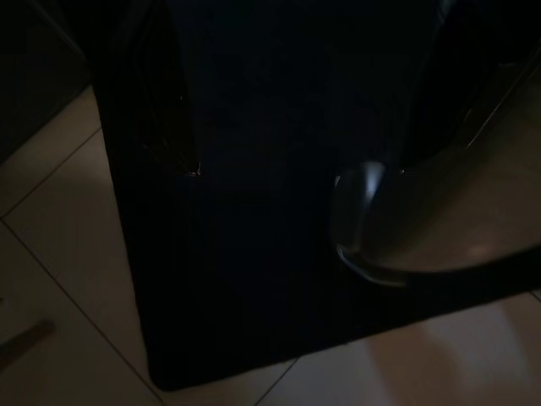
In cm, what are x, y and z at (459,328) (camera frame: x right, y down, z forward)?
(31.4, 20.0, 56.4)

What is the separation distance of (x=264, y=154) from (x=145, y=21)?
560 mm

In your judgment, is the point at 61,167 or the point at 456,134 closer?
the point at 456,134

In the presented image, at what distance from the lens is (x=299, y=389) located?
0.58m

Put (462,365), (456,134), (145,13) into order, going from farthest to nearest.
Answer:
(462,365)
(456,134)
(145,13)

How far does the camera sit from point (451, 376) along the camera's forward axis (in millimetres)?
558

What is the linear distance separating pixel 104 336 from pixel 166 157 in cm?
64.5

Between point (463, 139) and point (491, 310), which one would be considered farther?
point (491, 310)

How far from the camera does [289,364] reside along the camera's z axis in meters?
0.58

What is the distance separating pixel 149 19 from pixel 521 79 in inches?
2.99

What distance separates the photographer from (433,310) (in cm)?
57.0

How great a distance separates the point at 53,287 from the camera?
637 mm

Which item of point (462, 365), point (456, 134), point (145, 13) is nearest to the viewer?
point (145, 13)

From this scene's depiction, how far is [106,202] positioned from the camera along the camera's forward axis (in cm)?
64.6

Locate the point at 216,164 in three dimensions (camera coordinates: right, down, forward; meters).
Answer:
(-0.103, -0.084, 0.627)

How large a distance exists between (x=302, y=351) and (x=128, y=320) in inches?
12.57

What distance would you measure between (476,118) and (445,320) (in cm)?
58.1

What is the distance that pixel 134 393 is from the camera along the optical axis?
1.979ft

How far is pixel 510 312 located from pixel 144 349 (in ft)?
2.09

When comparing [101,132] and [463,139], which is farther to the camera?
[101,132]

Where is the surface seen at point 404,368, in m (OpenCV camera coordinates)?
(0.222, 0.267, 0.564)

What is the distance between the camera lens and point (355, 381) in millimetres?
569

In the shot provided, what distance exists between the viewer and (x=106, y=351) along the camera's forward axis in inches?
24.18
